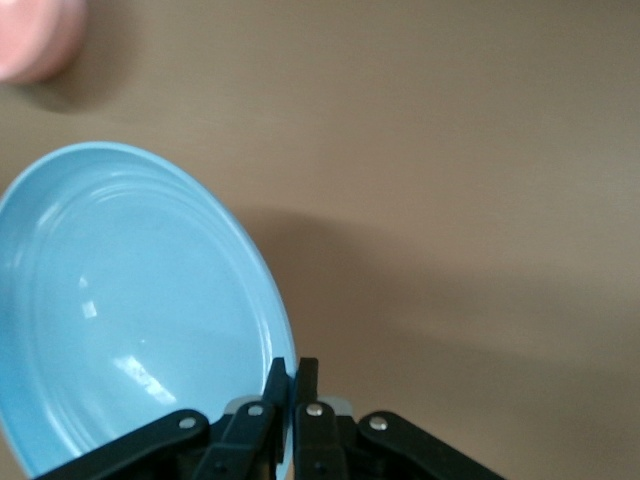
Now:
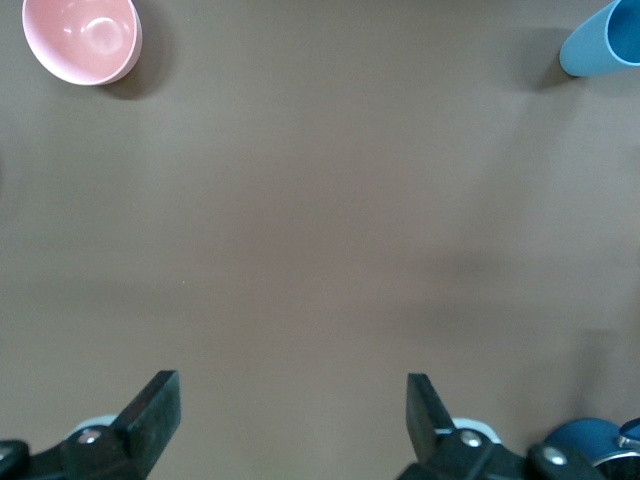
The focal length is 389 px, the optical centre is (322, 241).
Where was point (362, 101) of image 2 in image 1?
[431, 159]
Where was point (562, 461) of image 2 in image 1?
on the gripper
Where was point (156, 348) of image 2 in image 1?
out of view
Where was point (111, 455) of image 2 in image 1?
on the gripper
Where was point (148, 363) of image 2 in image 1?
out of view
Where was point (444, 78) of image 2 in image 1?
[588, 136]
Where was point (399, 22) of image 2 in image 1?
[518, 29]
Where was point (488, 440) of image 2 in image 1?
on the gripper
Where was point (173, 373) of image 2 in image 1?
on the gripper
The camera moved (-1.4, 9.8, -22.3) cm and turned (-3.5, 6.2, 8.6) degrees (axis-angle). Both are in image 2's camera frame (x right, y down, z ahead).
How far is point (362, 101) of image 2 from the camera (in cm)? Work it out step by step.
Same point in image 1: (431, 159)
Lens distortion: small
Corrected for the turn = (431, 159) rotated by (3.5, -6.2, -8.6) degrees = (373, 124)
Shift in y = 124 − 101 = 23 px
Pixels from centre = 124 − 241 = -117 px
Depth = (focal length × move down − pixels from centre × move ahead) ÷ shift = (389 × 9.8 − (-117) × (-22.3)) ÷ 23 = (3812.2 − 2609.1) ÷ 23 = 1203.1 ÷ 23 = 52.3 cm
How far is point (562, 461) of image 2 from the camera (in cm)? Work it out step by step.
Same point in image 1: it moves with the camera, so can't triangulate
Depth ≈ 9.2 cm
